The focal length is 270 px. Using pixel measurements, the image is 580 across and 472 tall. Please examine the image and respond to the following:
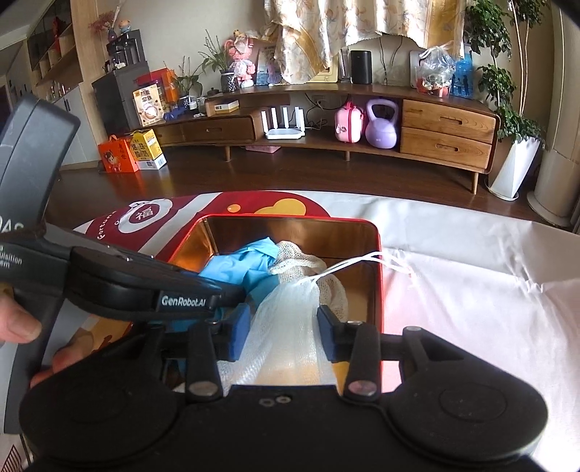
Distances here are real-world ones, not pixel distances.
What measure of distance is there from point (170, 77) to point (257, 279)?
223.1 centimetres

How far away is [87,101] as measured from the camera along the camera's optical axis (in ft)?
6.036

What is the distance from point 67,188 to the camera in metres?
2.120

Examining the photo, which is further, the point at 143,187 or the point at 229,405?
the point at 143,187

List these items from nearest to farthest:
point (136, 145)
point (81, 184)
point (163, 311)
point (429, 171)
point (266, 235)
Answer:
1. point (163, 311)
2. point (266, 235)
3. point (429, 171)
4. point (136, 145)
5. point (81, 184)

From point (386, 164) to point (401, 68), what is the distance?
0.618 m

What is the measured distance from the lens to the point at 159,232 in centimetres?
37.2

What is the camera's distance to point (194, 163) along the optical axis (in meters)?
1.821

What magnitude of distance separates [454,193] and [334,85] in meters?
0.889

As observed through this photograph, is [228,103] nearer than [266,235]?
No

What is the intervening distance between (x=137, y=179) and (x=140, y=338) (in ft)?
6.978

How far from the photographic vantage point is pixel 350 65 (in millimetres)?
1276

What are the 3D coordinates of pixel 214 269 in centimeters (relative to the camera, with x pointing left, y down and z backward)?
(5.1, 1.6, -19.4)

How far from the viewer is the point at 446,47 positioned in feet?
2.949

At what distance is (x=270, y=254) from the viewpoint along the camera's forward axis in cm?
23.5

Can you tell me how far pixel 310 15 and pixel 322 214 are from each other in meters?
1.447

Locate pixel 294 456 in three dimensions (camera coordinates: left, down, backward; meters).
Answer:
(-0.002, 0.037, -0.037)

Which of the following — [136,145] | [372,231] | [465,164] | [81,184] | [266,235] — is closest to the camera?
[372,231]

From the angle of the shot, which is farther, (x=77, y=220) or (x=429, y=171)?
(x=77, y=220)

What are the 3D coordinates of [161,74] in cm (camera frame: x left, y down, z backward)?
(99.1, -139.1, -168.8)

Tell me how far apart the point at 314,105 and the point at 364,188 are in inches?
27.37

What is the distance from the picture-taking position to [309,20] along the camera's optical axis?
1.111m

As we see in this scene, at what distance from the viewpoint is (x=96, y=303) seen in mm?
90
